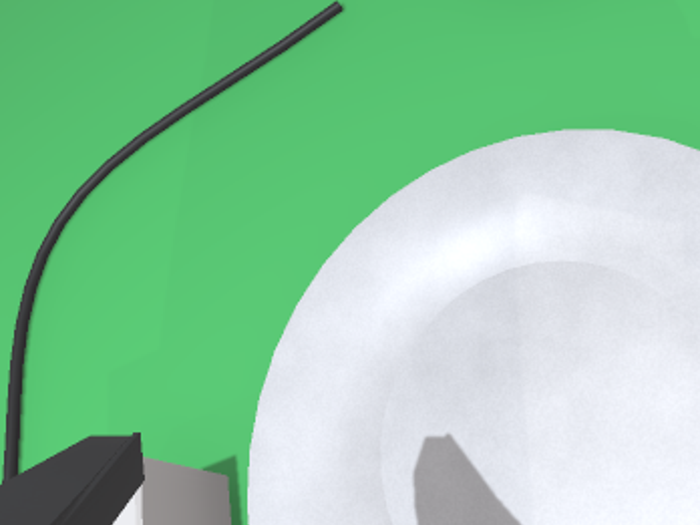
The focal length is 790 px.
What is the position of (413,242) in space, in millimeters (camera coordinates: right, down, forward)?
(19, -6, 238)

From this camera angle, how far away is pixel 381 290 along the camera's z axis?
0.238 metres

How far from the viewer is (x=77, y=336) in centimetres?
31.4

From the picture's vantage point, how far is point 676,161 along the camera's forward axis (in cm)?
20.0

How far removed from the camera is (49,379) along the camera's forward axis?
31.3cm

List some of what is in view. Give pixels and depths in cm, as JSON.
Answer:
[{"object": "plate", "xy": [572, 427], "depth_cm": 20.1}]

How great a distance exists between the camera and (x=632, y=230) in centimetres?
20.5

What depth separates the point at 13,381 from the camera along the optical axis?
0.316 m

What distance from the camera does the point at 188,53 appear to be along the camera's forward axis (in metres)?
0.350

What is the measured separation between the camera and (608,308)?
206 mm
